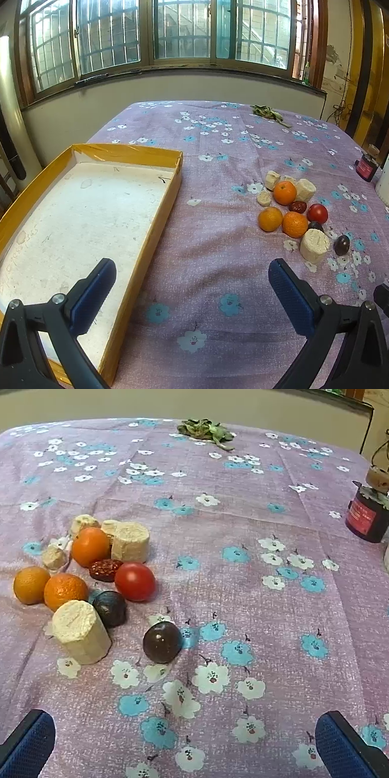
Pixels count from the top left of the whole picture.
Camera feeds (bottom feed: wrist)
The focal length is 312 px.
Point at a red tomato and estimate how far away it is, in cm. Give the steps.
Location: (134, 582)
Opposite edges: (114, 583), (156, 581)
Size in pixels = sqrt((156 - 114)^2 + (583 - 581)^2) = 42 px
Actual size: about 3.2 cm
Distance from the camera = focal length * actual size / size in pixels = 312 * 3.2 / 42 = 23.8 cm
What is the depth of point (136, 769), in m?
0.160
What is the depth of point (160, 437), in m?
0.519
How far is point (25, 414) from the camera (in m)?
1.057
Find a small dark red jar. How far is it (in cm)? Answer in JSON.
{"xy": [367, 515], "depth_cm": 31.6}
